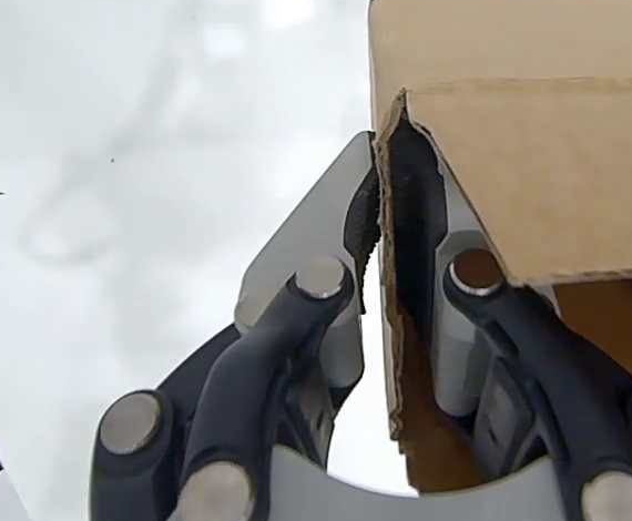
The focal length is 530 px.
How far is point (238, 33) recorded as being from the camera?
24.4cm

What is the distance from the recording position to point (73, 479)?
1.257 ft

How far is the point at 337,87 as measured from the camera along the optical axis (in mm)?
258

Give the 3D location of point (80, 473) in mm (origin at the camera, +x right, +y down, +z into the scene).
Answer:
(-140, 126, 381)

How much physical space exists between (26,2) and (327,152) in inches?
5.75

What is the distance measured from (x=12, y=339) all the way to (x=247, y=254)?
131 mm

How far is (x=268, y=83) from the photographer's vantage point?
257 millimetres

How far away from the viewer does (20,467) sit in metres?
0.377

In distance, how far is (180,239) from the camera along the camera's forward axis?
300 mm

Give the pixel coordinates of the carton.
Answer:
[629,154]

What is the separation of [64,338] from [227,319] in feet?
0.276

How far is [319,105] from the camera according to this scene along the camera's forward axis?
26.3cm

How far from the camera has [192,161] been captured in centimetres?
27.7

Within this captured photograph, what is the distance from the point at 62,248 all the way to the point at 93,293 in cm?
2.9

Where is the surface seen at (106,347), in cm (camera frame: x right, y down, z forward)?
(-11.4, 4.5, 33.3)
